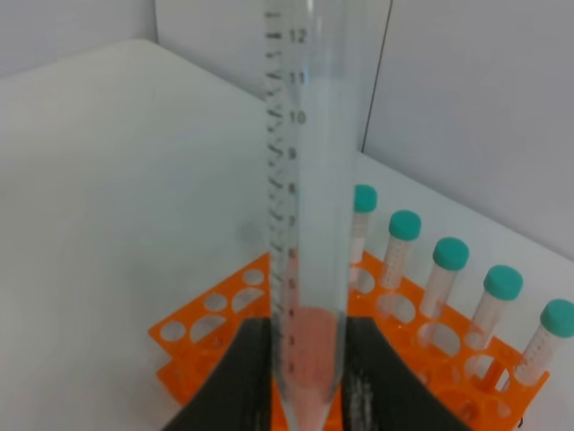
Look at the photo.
The depth of the spot at pixel 256,145 is 0.64 m.
Along the camera's viewing axis, the rack at 216,332 is 0.41 m out.
The image puts the spot at pixel 120,381 at a depth of 0.40 m.
Comparing how far the spot at pixel 137,191 and the spot at pixel 83,101 are from the camera, the farther is the spot at pixel 83,101.
